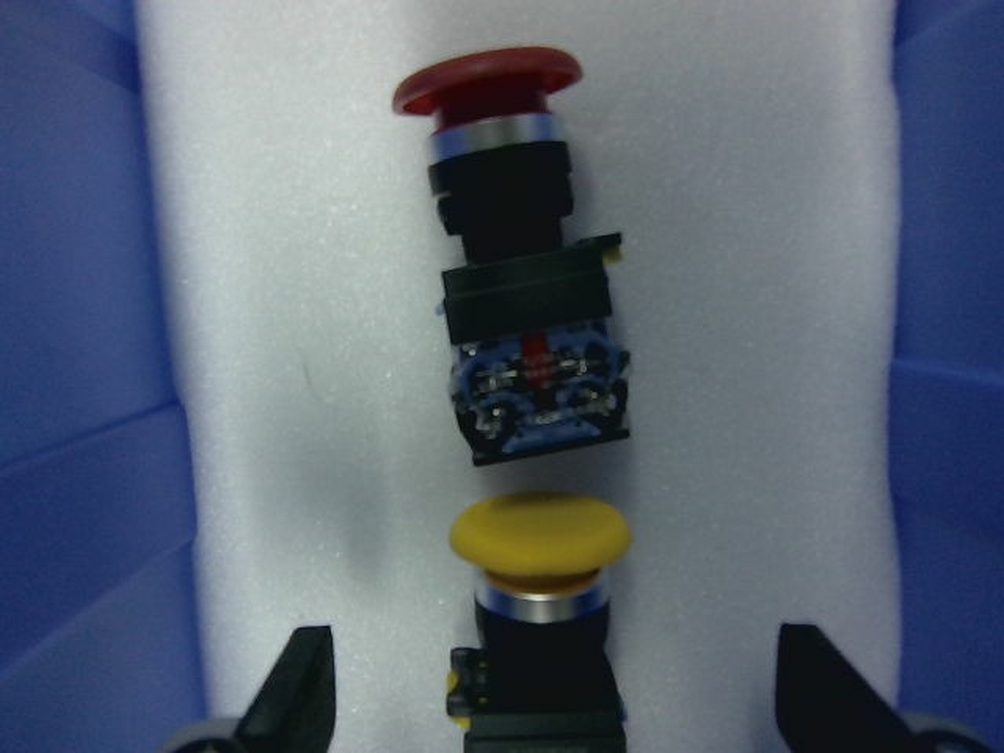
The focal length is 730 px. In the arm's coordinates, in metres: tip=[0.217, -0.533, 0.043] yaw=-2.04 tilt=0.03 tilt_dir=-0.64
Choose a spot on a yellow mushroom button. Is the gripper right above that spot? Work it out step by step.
Yellow mushroom button: at (542, 542)
Spot straight below the gripper: (562, 640)
Error right in the image: about -0.004 m
Error up in the image: about 0.024 m
Image right, in the arm's axes = (cos(yaw), sin(yaw)) = (cos(-2.04), sin(-2.04)) = (-0.452, -0.892)
Image up, in the arm's axes = (-sin(yaw), cos(yaw)) = (0.892, -0.452)
Move = error right * image right + error up * image up = -0.004 * (-0.452, -0.892) + 0.024 * (0.892, -0.452) = (0.023, -0.007) m
Target = tip + move = (0.217, -0.533) + (0.023, -0.007) = (0.240, -0.540) m
Distance to move = sqrt(0.023^2 + (-0.007)^2) = 0.024 m
Lined up (within 0.02 m)? 0.024 >= 0.02, so no
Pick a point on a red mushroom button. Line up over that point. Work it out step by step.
Red mushroom button: at (487, 87)
Spot straight below the gripper: (562, 640)
Error right in the image: about -0.014 m
Error up in the image: about 0.113 m
Image right, in the arm's axes = (cos(yaw), sin(yaw)) = (cos(-2.04), sin(-2.04)) = (-0.452, -0.892)
Image up, in the arm's axes = (-sin(yaw), cos(yaw)) = (0.892, -0.452)
Move = error right * image right + error up * image up = -0.014 * (-0.452, -0.892) + 0.113 * (0.892, -0.452) = (0.107, -0.039) m
Target = tip + move = (0.217, -0.533) + (0.107, -0.039) = (0.324, -0.572) m
Distance to move = sqrt(0.107^2 + (-0.039)^2) = 0.114 m
Lined up already (within 0.02 m)? 0.114 >= 0.02, so no
